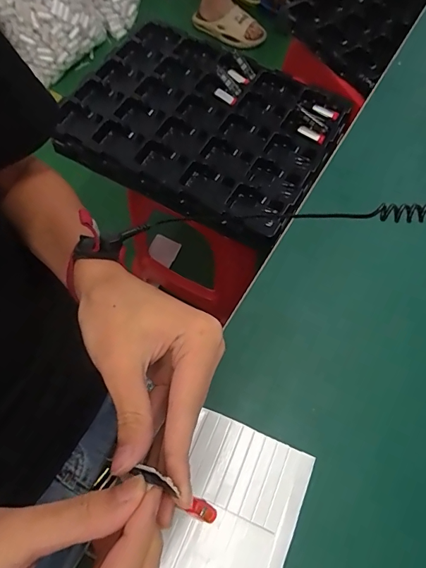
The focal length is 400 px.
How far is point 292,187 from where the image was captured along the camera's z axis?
25.15 inches

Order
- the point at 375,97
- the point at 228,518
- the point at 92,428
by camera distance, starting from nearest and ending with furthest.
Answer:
the point at 228,518
the point at 92,428
the point at 375,97

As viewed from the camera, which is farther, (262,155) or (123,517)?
(262,155)

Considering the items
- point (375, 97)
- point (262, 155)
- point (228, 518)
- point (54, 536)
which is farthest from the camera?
point (262, 155)

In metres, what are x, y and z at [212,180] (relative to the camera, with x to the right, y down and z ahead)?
(-0.001, -0.171, 0.661)

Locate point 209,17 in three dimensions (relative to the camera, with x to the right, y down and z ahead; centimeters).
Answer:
(-1.5, -101.9, 154.2)

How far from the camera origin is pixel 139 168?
0.634m

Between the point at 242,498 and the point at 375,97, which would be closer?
the point at 242,498

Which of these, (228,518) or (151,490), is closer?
(151,490)

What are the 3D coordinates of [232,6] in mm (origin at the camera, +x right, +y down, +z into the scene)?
(71, -1021, 1482)

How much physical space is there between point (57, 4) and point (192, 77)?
85.2cm

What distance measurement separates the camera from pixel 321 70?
824 millimetres

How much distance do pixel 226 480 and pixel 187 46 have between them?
78.4 centimetres

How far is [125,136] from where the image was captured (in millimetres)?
681

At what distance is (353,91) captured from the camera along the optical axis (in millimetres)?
777

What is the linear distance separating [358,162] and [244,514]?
43.5cm

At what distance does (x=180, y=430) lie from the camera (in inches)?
7.80

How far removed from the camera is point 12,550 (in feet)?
0.558

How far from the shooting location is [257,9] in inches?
63.89

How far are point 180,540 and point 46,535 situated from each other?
0.098 metres

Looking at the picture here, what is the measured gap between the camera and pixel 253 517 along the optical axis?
24.3cm

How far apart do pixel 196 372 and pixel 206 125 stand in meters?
0.586

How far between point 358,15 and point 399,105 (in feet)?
1.671
